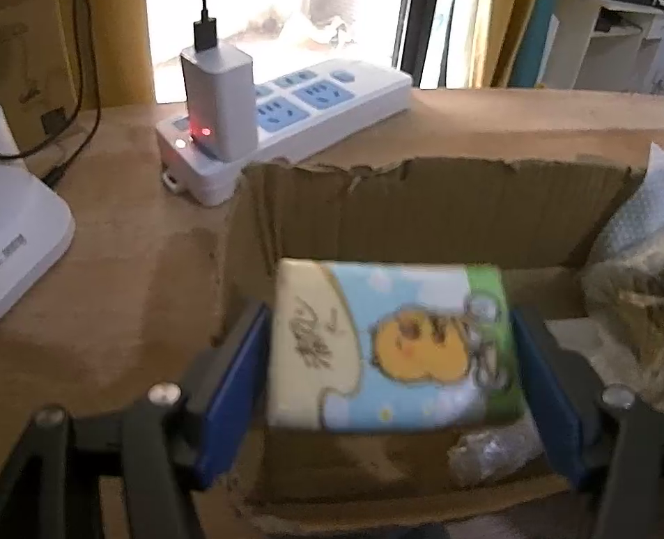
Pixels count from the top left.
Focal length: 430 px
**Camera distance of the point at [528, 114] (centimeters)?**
~33.1 cm

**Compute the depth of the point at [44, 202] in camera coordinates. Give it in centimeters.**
~22.2 cm

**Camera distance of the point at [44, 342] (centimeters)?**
~18.1 cm

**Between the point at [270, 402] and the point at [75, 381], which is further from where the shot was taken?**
the point at [75, 381]

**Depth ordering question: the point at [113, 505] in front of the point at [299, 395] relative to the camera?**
nope

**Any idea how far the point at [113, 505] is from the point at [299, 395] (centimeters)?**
~11.8 cm

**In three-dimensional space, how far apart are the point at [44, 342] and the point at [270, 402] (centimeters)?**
~15.9 cm

